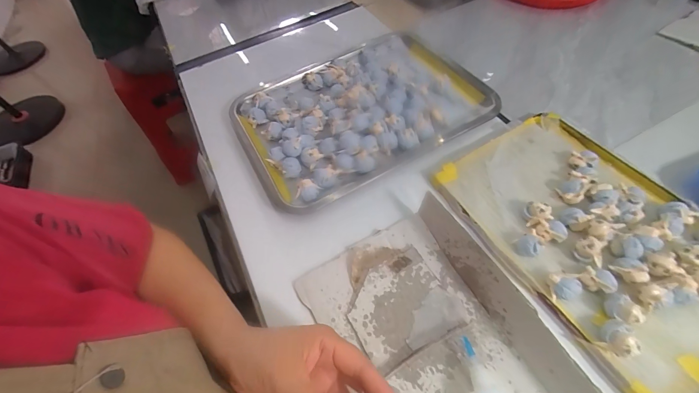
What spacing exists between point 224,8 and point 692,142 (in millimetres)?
1056

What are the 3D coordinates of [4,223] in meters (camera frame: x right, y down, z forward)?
(-0.202, 0.016, 0.183)

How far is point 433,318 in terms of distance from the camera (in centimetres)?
31.0

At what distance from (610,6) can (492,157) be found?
456 mm

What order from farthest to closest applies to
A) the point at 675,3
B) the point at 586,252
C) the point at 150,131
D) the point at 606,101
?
the point at 150,131 > the point at 675,3 > the point at 606,101 > the point at 586,252

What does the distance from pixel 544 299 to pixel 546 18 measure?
22.03 inches

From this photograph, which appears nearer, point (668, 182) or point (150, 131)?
point (668, 182)

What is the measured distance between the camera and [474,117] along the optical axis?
0.435 meters

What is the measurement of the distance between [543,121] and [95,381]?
20.83 inches

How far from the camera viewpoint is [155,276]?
0.970 feet

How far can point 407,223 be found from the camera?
36.8 cm

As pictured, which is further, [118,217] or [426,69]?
[426,69]

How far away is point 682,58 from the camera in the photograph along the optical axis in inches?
19.49

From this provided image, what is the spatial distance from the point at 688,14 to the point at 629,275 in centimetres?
59.1

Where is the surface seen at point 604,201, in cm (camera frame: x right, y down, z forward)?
(28.3, 0.5, 34.7)

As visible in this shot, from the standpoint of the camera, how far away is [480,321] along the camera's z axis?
30.6 cm

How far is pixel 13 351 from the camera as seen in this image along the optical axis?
156 mm

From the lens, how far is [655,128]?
0.429 metres

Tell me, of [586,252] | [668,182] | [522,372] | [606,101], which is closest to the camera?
[522,372]

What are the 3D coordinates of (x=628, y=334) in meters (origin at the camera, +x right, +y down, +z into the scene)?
(0.240, 0.119, 0.269)

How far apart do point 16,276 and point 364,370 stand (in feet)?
0.722

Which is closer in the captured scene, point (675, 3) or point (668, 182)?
point (668, 182)

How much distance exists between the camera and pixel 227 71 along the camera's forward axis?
1334 mm
